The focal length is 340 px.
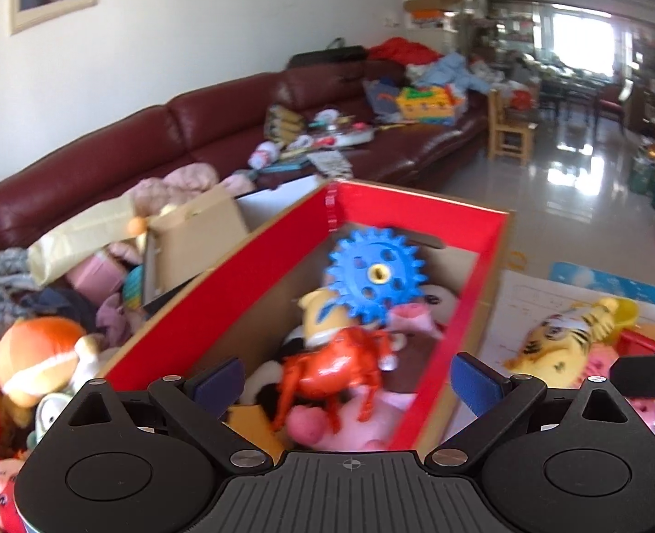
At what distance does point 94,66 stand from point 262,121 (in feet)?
2.966

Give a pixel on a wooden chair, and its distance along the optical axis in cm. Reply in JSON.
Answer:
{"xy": [512, 133], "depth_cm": 237.8}

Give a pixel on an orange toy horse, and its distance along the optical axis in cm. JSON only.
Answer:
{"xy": [335, 373], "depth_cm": 31.3}

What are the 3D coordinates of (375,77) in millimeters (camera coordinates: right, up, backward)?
(318, 1326, -2142)

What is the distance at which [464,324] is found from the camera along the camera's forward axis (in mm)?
264

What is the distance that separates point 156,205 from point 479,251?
3.217ft

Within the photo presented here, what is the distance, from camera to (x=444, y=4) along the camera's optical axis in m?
2.364

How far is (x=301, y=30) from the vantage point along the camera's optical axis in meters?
1.855

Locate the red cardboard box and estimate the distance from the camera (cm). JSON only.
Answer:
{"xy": [417, 197], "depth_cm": 43.1}

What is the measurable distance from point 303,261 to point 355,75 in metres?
2.016

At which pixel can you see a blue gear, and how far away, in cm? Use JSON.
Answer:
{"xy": [376, 276], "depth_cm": 43.2}

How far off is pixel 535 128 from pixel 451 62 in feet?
2.831

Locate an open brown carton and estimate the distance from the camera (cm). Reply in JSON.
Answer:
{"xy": [192, 234], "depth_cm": 73.2}

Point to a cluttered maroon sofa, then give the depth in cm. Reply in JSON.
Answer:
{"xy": [225, 116], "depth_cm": 146.6}

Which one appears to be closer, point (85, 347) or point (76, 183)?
point (85, 347)

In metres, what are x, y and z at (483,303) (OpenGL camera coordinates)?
(0.129, -0.030, -0.263)

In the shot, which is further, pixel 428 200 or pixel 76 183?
pixel 76 183

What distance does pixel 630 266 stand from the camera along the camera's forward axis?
1233 mm

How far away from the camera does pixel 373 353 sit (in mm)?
305

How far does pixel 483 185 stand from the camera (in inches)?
83.52

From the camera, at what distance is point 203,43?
143.3 centimetres

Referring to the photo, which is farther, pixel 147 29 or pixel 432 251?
pixel 147 29

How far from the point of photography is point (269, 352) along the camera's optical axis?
0.455 metres
